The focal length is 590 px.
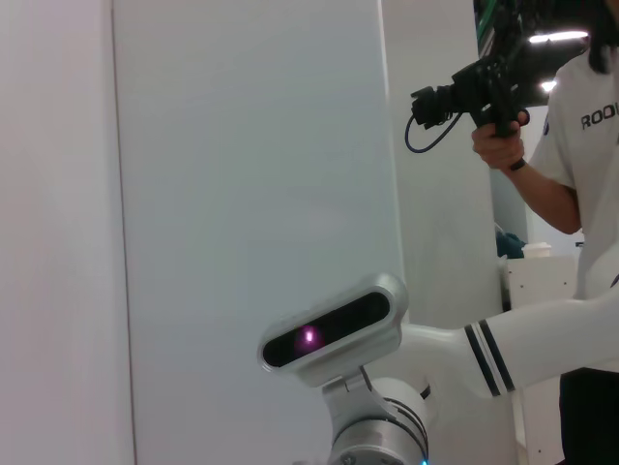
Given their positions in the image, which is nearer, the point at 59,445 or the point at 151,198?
the point at 59,445

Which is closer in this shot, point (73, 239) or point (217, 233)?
point (73, 239)

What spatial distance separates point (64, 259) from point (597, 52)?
2.921 feet

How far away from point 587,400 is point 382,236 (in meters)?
0.418

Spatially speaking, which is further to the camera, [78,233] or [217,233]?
[217,233]

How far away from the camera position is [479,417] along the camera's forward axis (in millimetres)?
1722

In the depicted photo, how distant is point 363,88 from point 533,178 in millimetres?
353

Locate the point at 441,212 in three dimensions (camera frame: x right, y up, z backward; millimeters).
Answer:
(430, 72, -1830)

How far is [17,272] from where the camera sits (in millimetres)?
593

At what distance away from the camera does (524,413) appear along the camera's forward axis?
1793 mm

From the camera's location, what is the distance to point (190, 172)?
0.834m

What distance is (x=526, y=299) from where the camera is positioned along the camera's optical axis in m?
1.769

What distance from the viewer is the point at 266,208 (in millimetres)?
820

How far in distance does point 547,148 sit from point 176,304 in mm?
709

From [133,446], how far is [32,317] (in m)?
0.289

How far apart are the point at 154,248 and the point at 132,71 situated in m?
0.258

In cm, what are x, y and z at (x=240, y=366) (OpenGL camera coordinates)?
(-8.6, -17.9, -80.8)

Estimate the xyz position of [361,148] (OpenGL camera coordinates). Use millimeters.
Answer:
(80, 120, -813)

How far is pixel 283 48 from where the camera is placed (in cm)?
83.2

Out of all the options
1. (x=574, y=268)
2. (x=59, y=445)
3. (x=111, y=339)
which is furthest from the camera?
(x=574, y=268)

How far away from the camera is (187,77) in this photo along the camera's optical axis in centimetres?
84.4

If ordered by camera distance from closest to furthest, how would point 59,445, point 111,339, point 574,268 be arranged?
point 59,445
point 111,339
point 574,268

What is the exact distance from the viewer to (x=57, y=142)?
0.693 m
